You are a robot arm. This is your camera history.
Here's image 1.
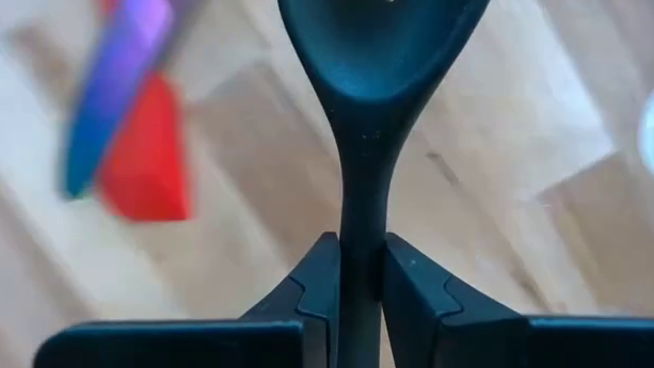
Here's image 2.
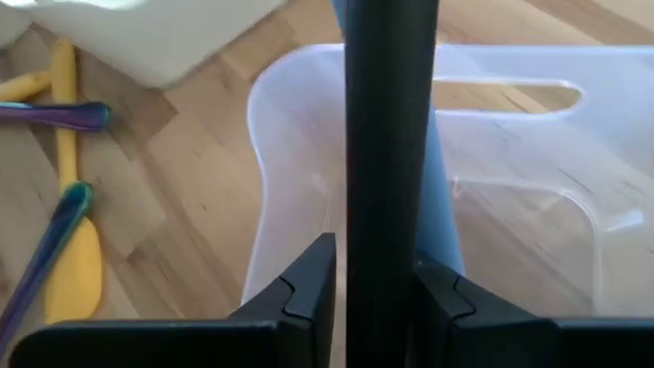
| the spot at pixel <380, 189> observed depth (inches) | 2.5 |
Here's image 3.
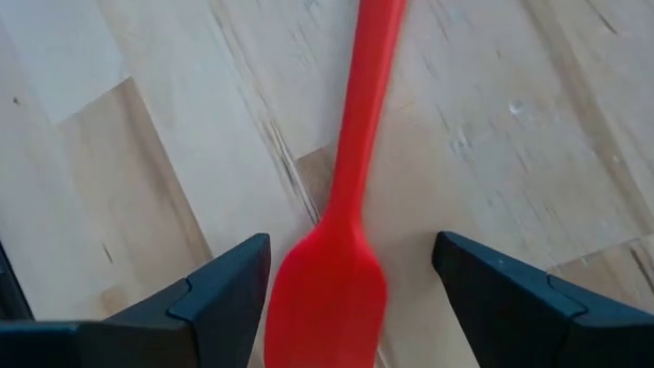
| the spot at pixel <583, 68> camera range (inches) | 3.6 |
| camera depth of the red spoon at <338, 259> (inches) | 4.2 |
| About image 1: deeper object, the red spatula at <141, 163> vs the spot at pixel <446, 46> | red spatula at <141, 163> |
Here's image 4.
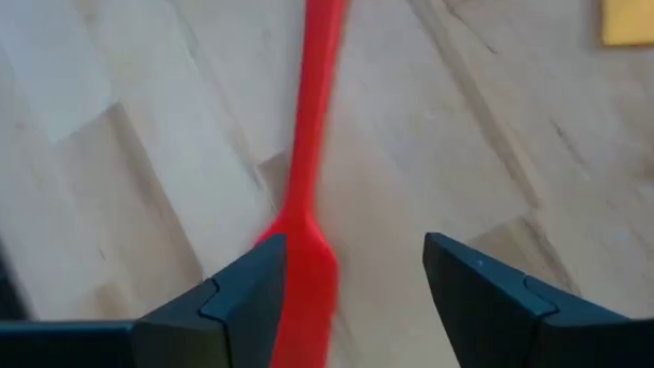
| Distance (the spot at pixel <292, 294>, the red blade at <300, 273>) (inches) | 0.4 |
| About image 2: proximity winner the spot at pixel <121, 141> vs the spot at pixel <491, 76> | spot at pixel <491, 76> |
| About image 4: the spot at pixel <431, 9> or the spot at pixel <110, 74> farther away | spot at pixel <110, 74> |
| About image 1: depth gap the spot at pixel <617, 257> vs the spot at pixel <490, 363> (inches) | 3.3 |
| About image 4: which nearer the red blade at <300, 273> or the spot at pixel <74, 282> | red blade at <300, 273> |
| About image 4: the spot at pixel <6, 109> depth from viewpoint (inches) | 6.6 |
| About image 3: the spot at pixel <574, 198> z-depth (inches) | 3.7 |
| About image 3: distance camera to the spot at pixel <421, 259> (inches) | 4.3 |
